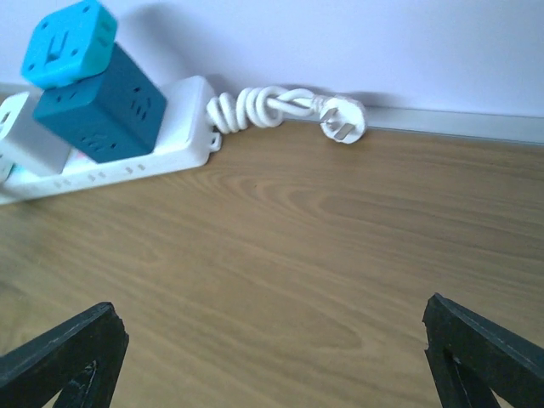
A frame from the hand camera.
> How far above or below the gripper's pointing line is the small white plug at 342,118 in the wrist camera image (centimetres)?
Up: 2.6 cm
> Tell me whether the hand should shift up or down, as the wrist camera sees it, to point at the blue cube at 108,114.
Up
> what's the forward distance to the small white charger at 29,144 from the fingertips along the gripper's pointing direction
Measure in centimetres.
Roughly 18.4 cm
> Compute the lateral displacement of the small white plug at 342,118 from the center of the fingertips. Measure in centimetres.
Right: 4.6 cm
> How far is it, along the gripper's heading, from the fingertips to the small white plug at 342,118 (centimetres)?
Roughly 15.3 cm
> How far to the left or right of where the gripper is pointing is the small white charger at 29,144 (centimetres)?
Left: 19.4 cm
